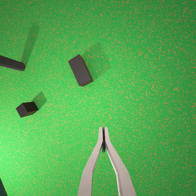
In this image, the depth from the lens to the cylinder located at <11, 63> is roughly 23 cm.
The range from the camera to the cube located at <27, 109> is 23 cm.
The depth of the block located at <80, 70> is 19 cm.
